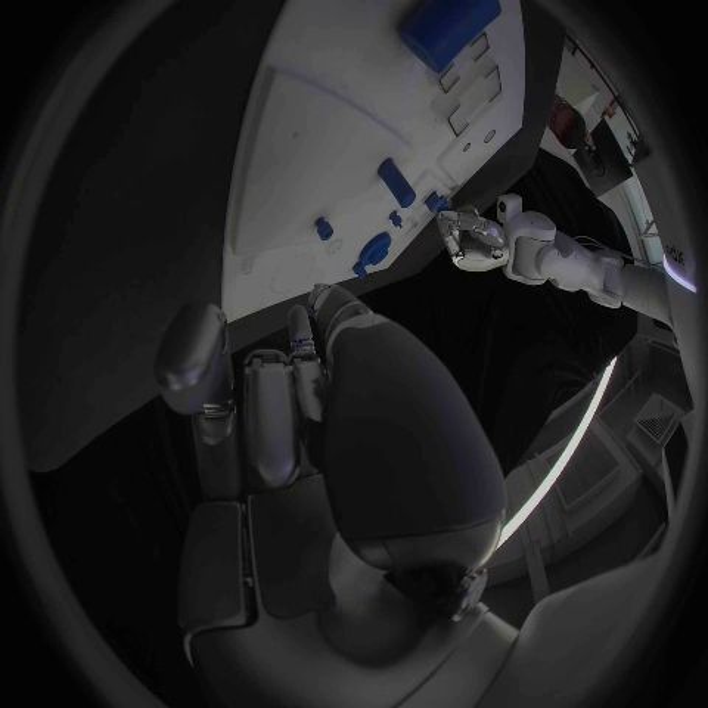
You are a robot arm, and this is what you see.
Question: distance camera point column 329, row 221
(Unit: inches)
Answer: Depth: 6.5 inches.

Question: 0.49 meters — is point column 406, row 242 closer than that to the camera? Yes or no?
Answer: yes

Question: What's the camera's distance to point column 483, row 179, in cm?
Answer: 30.4 centimeters.

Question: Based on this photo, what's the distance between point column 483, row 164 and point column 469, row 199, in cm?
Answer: Around 13.6 centimeters, point to point.

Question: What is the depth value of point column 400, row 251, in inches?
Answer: The depth is 15.8 inches.

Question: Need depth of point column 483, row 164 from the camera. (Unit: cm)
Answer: About 24.4 centimeters from the camera.

